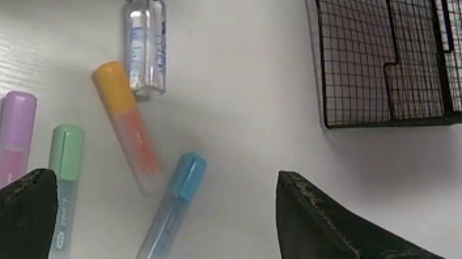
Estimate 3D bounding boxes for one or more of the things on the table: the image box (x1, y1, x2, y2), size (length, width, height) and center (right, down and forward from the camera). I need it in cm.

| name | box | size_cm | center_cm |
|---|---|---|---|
| orange capped tube | [93, 61, 162, 195] | [11.8, 2.4, 1.6] | [-8.8, 0.1, 44.0] |

